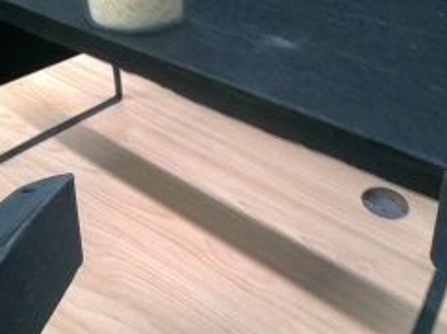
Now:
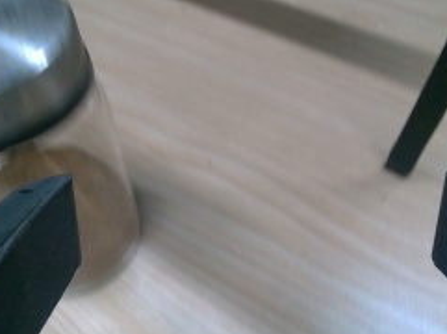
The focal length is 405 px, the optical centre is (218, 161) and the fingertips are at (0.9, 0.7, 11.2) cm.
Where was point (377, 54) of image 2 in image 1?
[367, 304]
